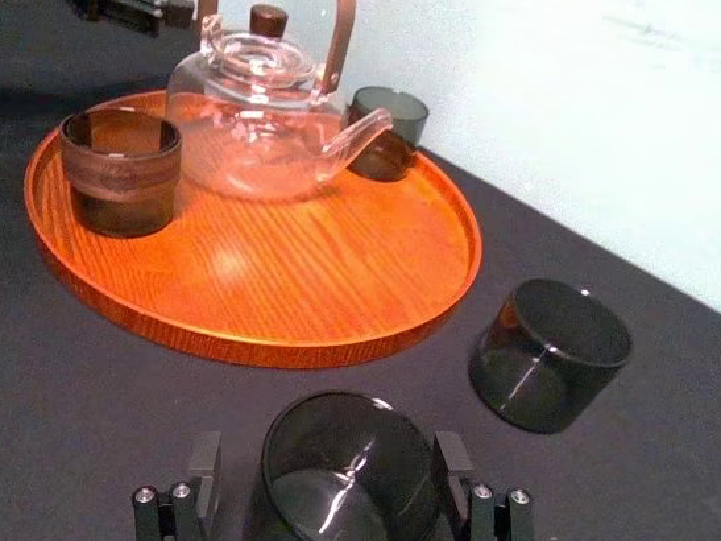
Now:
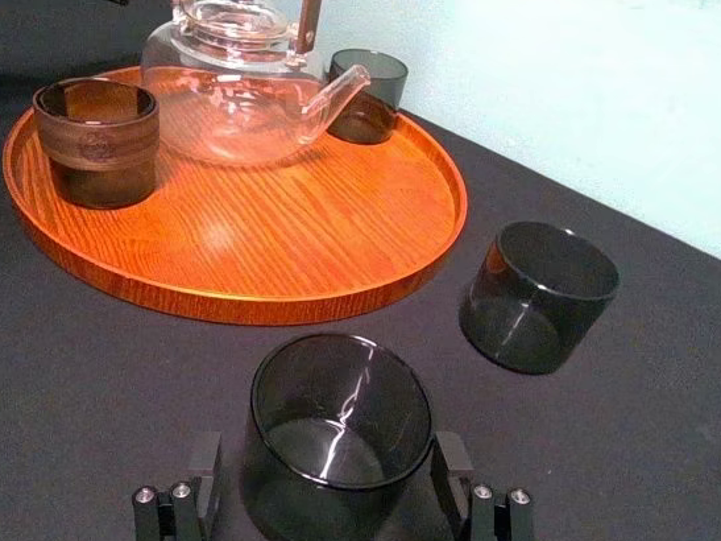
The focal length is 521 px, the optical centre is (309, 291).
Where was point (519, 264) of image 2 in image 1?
[532, 323]
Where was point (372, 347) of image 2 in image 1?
[384, 408]
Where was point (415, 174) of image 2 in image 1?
[430, 215]
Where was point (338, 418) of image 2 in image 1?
[345, 472]
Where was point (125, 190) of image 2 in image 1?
[144, 220]
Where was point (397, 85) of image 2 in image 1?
[417, 126]
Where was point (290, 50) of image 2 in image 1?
[314, 90]
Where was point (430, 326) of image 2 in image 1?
[439, 376]
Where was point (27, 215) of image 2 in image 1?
[44, 241]
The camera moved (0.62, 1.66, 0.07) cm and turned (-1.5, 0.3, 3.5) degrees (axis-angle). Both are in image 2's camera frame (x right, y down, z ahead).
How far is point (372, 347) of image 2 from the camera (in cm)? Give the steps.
Match in image 1: (384, 408)
Lens distortion: small
Without the rotation = (384, 408) rotated by (1.5, -0.3, -3.5) degrees = (387, 389)
Disparity in y = 389 - 347 = 42 px
Pixels from centre = 389 - 291 = 98 px
Depth = (focal length · move down - pixels from centre · move ahead) / disparity = (521 · 1.66 - 98 · 0.07) / 42 = (864.86 - 6.86) / 42 = 858 / 42 = 20.4 cm
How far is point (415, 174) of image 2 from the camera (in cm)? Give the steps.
Match in image 1: (430, 215)
Lens distortion: small
Without the rotation = (430, 215) rotated by (1.5, -0.3, -3.5) degrees = (422, 194)
Disparity in y = 194 - 174 = 20 px
Pixels from centre = 194 - 291 = -97 px
Depth = (focal length · move down - pixels from centre · move ahead) / disparity = (521 · 1.66 - (-97) · 0.07) / 20 = (864.86 - (-6.79)) / 20 = 871.65 / 20 = 43.6 cm
